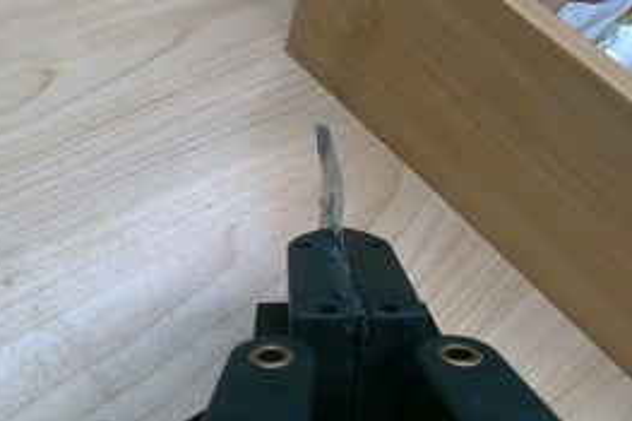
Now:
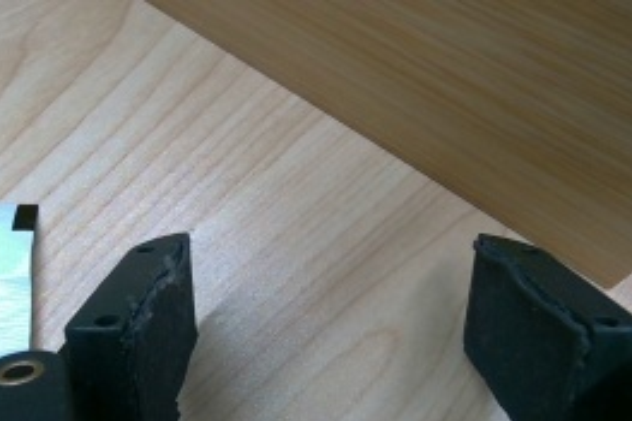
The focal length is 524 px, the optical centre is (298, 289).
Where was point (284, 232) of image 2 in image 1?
[518, 364]
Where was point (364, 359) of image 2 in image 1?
out of view
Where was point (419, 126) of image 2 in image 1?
[608, 318]
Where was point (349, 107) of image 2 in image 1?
[557, 290]
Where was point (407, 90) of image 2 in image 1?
[611, 299]
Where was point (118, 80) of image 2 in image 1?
[404, 229]
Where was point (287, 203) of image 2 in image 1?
[518, 345]
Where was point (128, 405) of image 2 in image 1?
on the gripper
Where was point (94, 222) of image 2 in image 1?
hidden
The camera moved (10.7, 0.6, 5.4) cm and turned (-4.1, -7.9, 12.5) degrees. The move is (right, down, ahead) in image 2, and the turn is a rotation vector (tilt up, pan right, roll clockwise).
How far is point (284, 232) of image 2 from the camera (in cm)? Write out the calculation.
Match in image 1: (518, 364)
Lens distortion: small
Without the rotation = (518, 364) rotated by (4.1, 7.9, -12.5) degrees = (615, 270)
Parallax in x = 615 − 284 = 331 px
Pixels from centre = 615 − 298 = 317 px
Depth = (focal length × move right − pixels from centre × move ahead) ÷ parallax = (524 × 10.7 − 317 × 5.4) ÷ 331 = (5606.8 − 1711.8) ÷ 331 = 3895 ÷ 331 = 11.8 cm
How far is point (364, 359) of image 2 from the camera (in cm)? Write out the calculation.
Match in image 1: out of view, so can't triangulate
Estimated depth ≈ 10.4 cm
